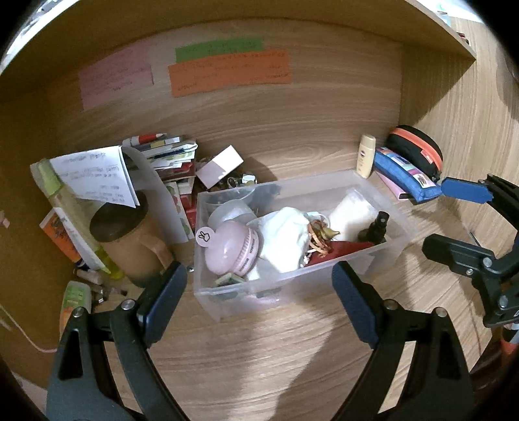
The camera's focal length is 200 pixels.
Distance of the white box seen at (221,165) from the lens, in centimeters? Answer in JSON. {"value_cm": 29.6}
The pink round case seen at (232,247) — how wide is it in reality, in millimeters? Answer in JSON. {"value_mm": 51}
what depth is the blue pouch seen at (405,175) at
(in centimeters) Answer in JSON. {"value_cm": 31.6}
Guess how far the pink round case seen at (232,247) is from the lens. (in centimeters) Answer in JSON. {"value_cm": 18.3}
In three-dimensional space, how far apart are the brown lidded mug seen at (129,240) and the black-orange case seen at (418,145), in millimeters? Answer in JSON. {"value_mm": 521}
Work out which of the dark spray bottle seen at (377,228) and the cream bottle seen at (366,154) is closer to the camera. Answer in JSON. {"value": "dark spray bottle"}
